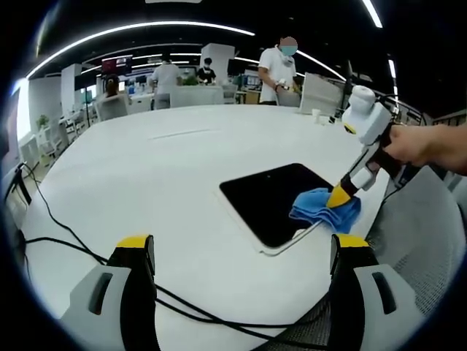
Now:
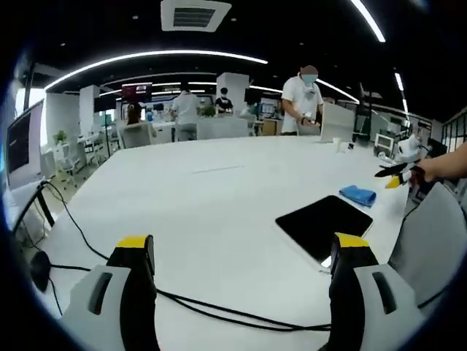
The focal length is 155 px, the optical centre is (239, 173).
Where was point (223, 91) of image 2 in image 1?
[207, 62]
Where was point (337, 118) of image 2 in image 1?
[317, 89]
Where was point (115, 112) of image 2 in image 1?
[96, 88]
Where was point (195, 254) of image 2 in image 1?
[133, 217]
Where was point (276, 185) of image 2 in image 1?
[236, 149]
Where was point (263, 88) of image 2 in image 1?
[249, 60]
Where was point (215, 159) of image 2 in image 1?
[181, 124]
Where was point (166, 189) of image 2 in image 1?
[125, 156]
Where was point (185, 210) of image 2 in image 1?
[136, 175]
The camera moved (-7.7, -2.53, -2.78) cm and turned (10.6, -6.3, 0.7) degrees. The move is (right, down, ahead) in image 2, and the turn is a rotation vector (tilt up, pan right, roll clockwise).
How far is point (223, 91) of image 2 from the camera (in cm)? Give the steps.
Match in image 1: (207, 62)
Lens distortion: too large to triangulate
Depth by eye ≈ 390.2 cm
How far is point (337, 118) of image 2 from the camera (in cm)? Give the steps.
Match in image 1: (317, 89)
Lens distortion: too large to triangulate
Depth by eye ≈ 119.5 cm
